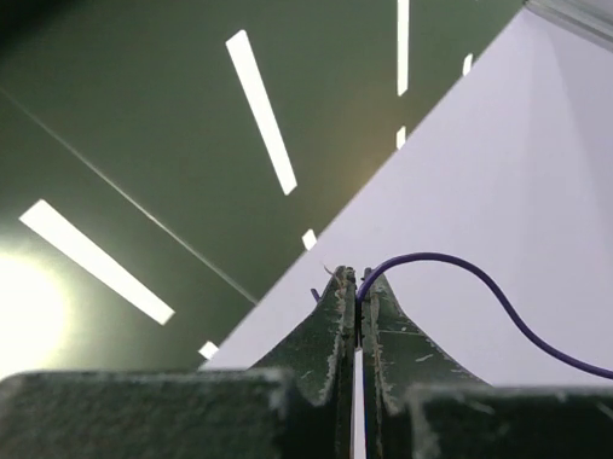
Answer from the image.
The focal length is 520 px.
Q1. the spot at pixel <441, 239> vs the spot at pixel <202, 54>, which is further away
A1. spot at pixel <202, 54>

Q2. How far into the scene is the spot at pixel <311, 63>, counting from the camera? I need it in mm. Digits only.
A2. 1225

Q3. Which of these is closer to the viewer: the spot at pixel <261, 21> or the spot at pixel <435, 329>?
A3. spot at pixel <435, 329>

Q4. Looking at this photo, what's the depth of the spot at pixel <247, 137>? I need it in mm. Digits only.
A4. 1142

